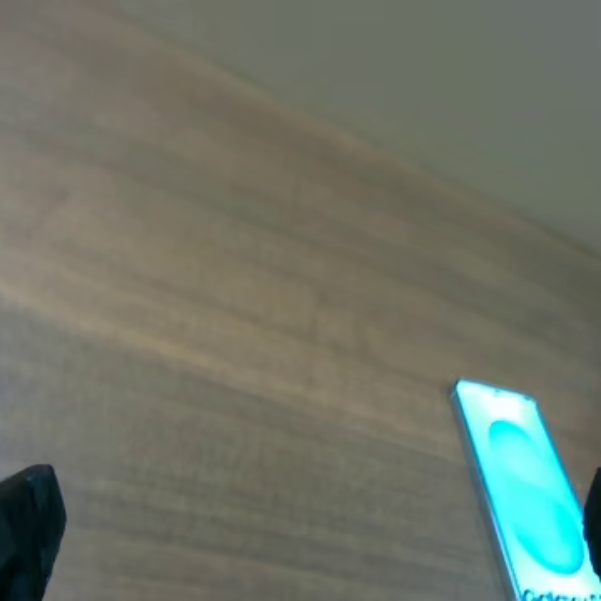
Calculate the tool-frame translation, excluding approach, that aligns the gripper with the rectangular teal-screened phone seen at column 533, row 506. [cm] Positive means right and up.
[+11.4, -16.6]

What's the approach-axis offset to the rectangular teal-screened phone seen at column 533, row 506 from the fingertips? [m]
0.152

